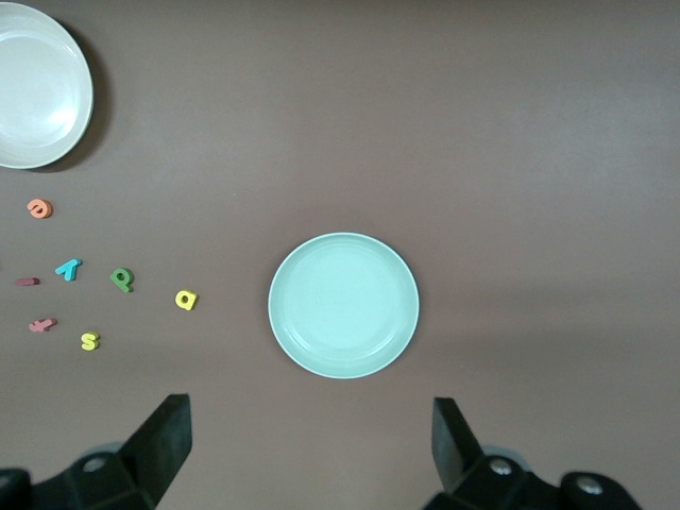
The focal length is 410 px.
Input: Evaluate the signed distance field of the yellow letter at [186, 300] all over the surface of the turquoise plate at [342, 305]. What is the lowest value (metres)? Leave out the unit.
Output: 0.105
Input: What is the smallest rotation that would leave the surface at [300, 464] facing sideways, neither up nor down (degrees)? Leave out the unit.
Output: 90
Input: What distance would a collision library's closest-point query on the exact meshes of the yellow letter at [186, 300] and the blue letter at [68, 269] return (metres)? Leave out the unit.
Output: 0.139
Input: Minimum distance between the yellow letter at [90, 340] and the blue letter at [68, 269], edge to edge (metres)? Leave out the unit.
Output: 0.076
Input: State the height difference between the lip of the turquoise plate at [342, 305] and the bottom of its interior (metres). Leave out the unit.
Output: 0.018
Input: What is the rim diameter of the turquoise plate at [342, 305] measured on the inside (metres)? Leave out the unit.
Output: 0.187
